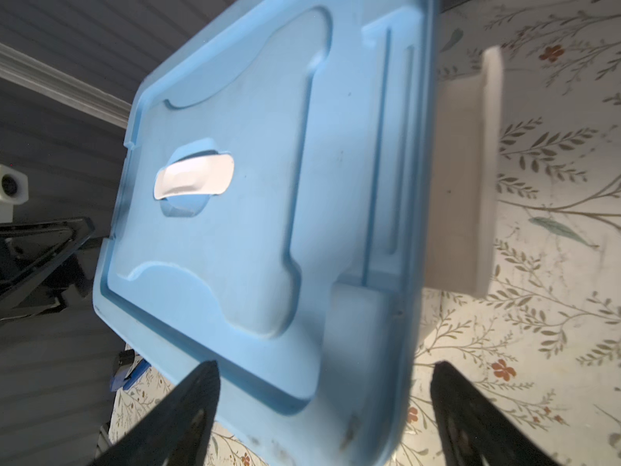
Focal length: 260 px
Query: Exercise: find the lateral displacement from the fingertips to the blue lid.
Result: Left 2.5 cm.
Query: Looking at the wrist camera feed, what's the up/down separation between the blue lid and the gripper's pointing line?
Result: Up 1.3 cm.
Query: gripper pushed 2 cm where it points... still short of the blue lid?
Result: Yes.
